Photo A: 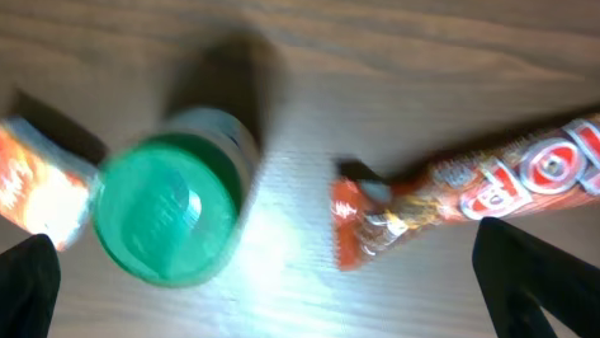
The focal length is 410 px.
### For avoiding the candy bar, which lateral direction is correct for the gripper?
Left.

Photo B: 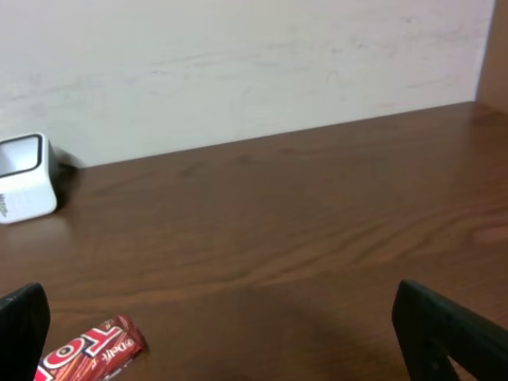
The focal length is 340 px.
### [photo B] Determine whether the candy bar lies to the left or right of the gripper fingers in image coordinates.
Left.

